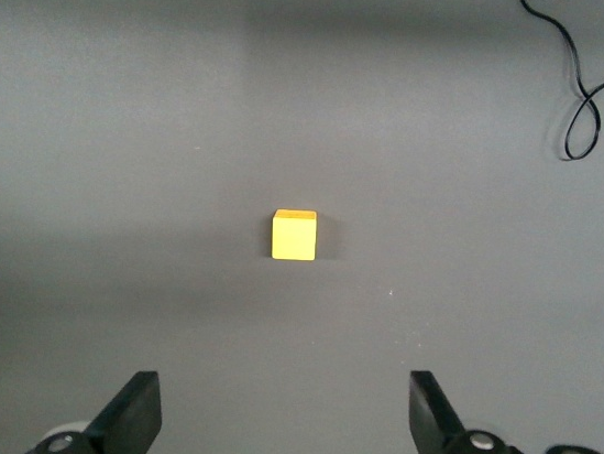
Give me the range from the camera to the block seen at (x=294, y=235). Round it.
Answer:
That's 0.50 m.
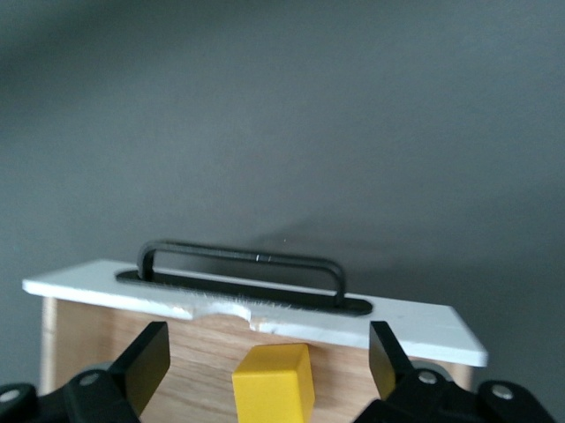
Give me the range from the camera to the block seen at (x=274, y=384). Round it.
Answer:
That's 0.24 m.
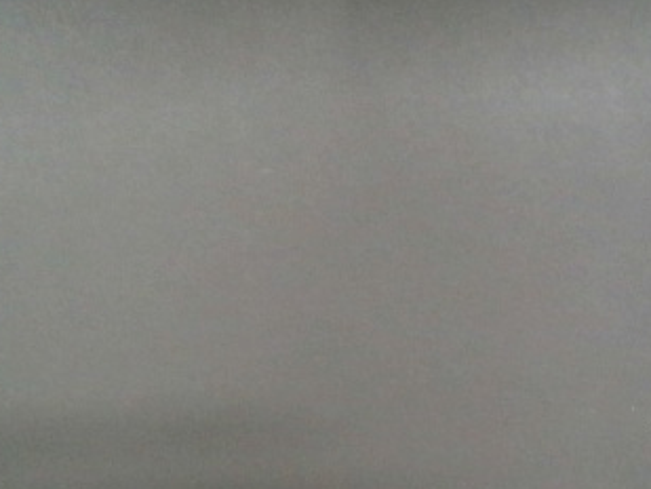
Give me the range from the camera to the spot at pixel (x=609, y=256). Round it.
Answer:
That's 0.53 m.
